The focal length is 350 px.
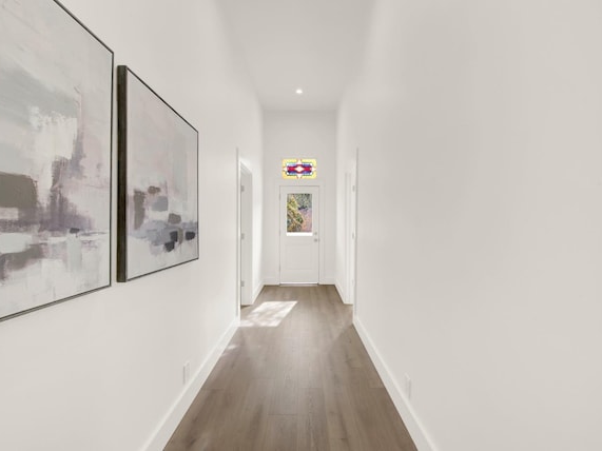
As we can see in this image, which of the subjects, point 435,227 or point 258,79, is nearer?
point 435,227

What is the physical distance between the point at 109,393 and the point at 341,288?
4.56 metres

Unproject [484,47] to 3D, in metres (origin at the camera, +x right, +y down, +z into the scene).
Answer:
(0.66, -0.64, 1.24)

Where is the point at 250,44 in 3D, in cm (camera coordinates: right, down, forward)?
(-60, -216, 418)

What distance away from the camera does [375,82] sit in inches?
123

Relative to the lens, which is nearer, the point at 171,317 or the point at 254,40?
the point at 171,317

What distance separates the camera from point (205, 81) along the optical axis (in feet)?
9.09

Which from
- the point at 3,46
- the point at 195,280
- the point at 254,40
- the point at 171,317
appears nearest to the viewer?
the point at 3,46

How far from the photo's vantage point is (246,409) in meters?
2.35

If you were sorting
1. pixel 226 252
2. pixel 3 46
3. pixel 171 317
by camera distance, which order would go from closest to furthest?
1. pixel 3 46
2. pixel 171 317
3. pixel 226 252

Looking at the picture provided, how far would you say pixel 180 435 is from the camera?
206cm

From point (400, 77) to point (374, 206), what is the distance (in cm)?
115

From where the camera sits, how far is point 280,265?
6.66 meters

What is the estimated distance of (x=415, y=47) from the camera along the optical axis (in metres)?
2.02

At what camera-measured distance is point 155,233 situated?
1779 mm

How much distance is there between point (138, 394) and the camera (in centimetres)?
167

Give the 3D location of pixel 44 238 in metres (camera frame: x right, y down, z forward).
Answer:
(-0.73, 0.04, 1.02)

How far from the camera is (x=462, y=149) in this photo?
1.42 m

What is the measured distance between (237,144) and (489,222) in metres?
3.36

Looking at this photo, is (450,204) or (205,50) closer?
(450,204)

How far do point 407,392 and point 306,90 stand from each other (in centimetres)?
473

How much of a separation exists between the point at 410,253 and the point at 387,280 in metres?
0.61

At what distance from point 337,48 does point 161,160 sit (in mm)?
3217
